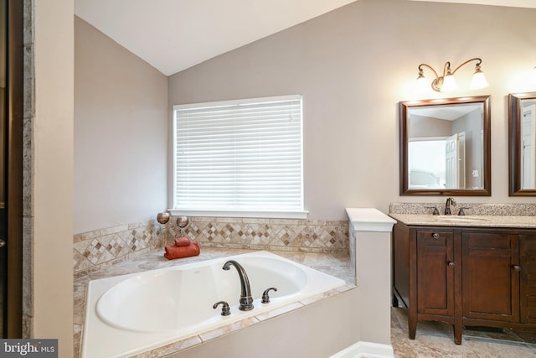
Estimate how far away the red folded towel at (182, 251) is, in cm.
230.5
